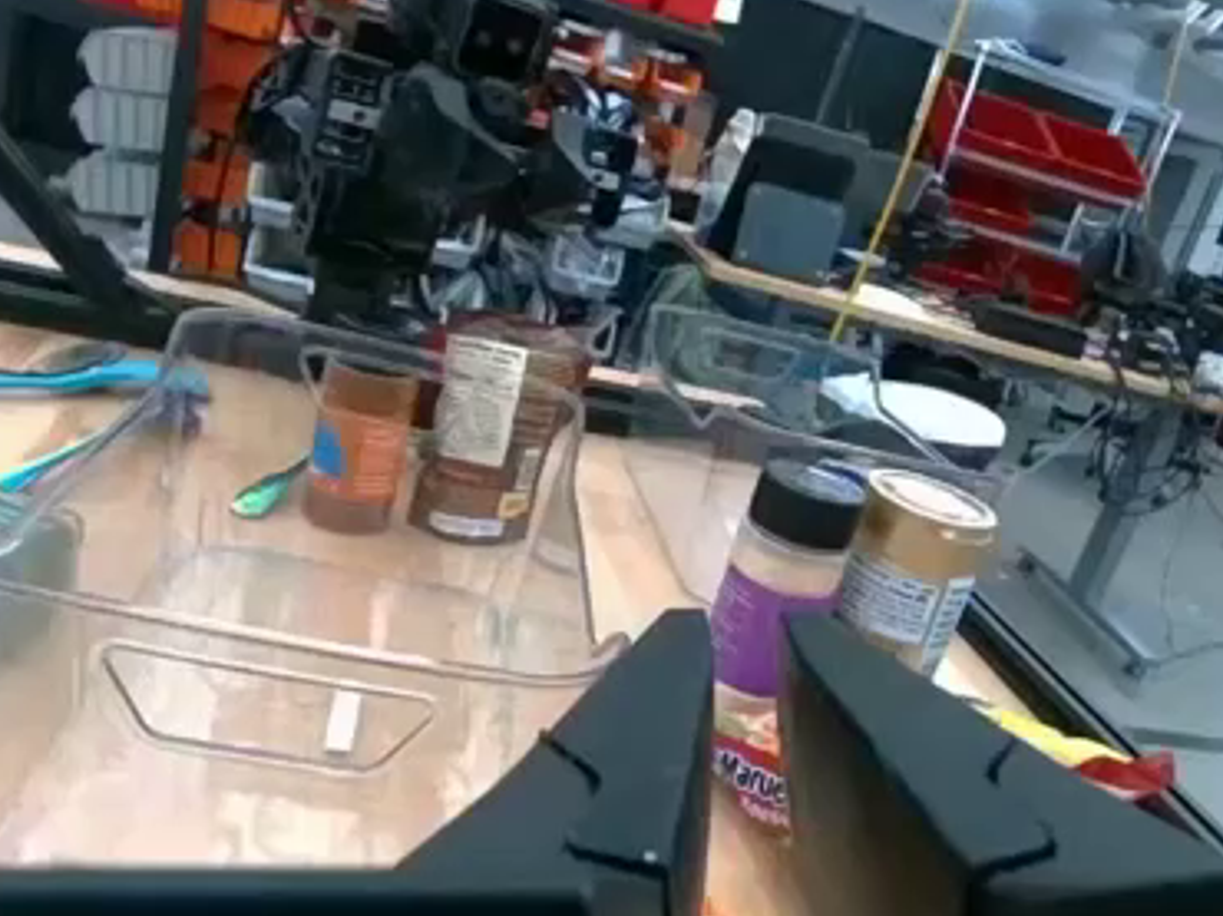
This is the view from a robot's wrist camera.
width (the black lid) = 4 centimeters.
farthest of the gold-lidded jar @ x=930, y=527 and the white label @ x=487, y=362 = The white label.
the black lid distance from viewpoint = 42 centimeters.
